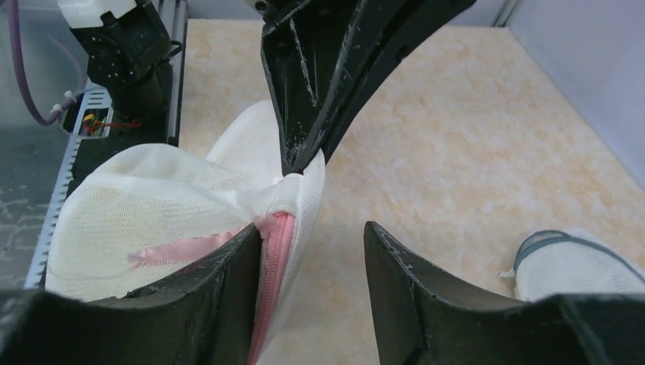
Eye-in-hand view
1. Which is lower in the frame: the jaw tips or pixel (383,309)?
Pixel (383,309).
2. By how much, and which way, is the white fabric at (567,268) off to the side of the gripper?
Right: 0.292 meters.
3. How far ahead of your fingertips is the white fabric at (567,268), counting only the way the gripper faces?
Roughly 0.091 meters.
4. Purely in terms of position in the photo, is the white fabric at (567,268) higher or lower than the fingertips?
Lower.
